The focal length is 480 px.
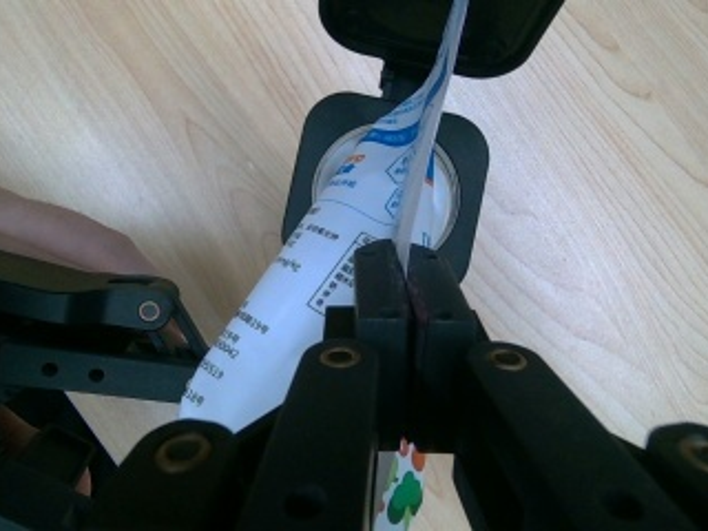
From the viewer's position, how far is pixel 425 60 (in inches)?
6.79

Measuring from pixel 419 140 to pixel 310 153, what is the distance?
0.063 m

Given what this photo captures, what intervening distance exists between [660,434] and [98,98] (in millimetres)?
291

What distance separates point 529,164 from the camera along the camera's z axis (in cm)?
26.8

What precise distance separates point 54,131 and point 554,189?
10.91 inches

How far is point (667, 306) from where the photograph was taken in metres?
0.270

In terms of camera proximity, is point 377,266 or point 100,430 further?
point 100,430

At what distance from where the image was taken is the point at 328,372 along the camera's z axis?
0.233ft

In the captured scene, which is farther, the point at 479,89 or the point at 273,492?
the point at 479,89

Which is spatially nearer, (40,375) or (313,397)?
(313,397)

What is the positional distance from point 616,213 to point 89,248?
0.858 ft

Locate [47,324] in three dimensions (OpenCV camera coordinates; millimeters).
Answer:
(-72, 14, 112)

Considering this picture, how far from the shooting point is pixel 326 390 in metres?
0.067

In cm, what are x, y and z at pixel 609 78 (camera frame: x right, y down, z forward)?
(14.5, -10.6, 27.0)

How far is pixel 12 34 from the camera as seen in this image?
10.22 inches

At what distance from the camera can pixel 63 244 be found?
6.17 inches

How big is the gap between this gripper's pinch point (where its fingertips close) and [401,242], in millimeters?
15

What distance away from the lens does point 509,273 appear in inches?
10.51

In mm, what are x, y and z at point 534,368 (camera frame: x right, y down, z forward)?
(27, 16, 72)

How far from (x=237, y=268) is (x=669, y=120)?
257 mm

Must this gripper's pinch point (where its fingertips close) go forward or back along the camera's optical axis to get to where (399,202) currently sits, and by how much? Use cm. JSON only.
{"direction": "forward", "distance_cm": 1.8}

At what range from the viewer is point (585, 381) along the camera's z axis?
0.268 meters

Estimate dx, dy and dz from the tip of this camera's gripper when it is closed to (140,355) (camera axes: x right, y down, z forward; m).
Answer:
(-0.062, 0.014, 0.007)

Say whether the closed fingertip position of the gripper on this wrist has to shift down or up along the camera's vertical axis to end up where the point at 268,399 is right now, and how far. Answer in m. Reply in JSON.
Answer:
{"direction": "down", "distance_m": 0.021}

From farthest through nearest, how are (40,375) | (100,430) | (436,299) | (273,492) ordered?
(100,430) > (40,375) > (436,299) > (273,492)

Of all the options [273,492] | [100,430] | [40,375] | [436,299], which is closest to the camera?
[273,492]
